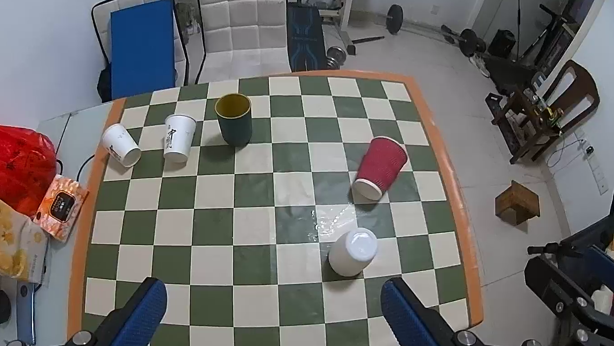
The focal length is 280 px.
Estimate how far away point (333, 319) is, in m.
0.445
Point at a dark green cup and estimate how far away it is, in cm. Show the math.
Location: (234, 106)
Opposite edges: (231, 93), (235, 146)
Span in the image = √((235 − 231)² + (146 − 93)²) = 53 px
Real span ≈ 11.1 cm
Distance from the camera = focal length × real span ÷ span in the image = 280 × 11.1 ÷ 53 = 58.6 cm
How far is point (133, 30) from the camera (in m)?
0.899
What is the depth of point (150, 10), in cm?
87.2
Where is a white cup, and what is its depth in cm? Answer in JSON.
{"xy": [116, 139], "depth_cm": 53.0}
